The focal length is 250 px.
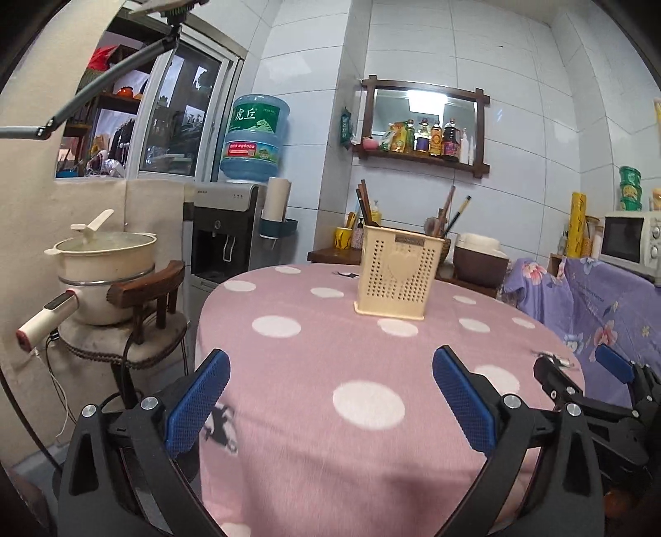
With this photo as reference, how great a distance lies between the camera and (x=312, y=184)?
3.512 ft

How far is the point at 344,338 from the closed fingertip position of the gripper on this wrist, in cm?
22.8

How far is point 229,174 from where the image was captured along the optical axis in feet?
3.096

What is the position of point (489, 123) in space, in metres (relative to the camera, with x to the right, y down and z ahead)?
(0.918, -0.889, 1.052)

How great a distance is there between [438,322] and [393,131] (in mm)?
1163

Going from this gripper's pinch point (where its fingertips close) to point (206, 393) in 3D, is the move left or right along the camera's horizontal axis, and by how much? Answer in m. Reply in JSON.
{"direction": "left", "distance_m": 0.048}

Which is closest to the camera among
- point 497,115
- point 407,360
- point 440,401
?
point 440,401

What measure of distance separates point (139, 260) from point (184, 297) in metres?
0.676

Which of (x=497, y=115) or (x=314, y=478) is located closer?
(x=314, y=478)

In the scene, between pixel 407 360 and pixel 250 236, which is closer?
pixel 407 360

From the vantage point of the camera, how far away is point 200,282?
100.4cm

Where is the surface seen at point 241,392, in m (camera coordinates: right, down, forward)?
(-0.084, 0.108, 0.210)

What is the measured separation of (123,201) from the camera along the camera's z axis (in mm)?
641

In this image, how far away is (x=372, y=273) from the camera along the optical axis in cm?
43.0

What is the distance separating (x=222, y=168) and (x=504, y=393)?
1142 mm

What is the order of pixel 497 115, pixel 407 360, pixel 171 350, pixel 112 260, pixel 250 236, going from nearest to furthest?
pixel 407 360, pixel 112 260, pixel 171 350, pixel 250 236, pixel 497 115

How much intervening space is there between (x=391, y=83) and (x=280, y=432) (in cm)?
166.2

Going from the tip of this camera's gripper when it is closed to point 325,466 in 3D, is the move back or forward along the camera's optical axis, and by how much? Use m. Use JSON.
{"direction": "forward", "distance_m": 0.020}

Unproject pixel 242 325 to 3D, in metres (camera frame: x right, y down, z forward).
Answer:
(-0.127, 0.069, 0.342)

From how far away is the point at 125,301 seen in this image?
33.2 centimetres

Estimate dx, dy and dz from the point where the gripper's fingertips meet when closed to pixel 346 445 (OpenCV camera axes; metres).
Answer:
(0.013, 0.097, 0.036)

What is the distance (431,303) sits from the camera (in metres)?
0.566

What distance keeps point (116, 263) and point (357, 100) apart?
144.7 cm

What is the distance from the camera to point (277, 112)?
0.886 metres

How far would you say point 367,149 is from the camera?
1253 millimetres

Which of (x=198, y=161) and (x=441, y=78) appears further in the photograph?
(x=441, y=78)

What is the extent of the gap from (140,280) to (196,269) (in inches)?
27.11
